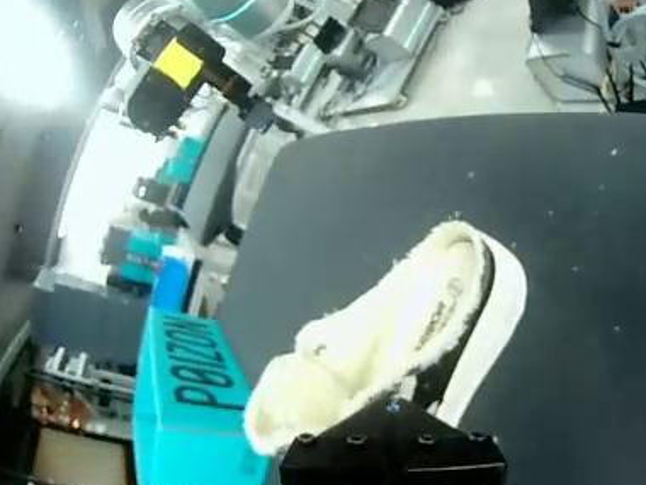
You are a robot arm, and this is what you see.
Input: Is the point at column 209, row 148 nearer the camera than the point at column 388, row 19, or is it the reverse?
Output: point at column 388, row 19
Input: How far is the point at column 226, row 233 from where the picture was taken? (Unit: m)
Output: 1.37
Input: Can you tell me whether the point at column 393, row 167 or the point at column 402, row 268 is closer to the camera?
Output: point at column 402, row 268
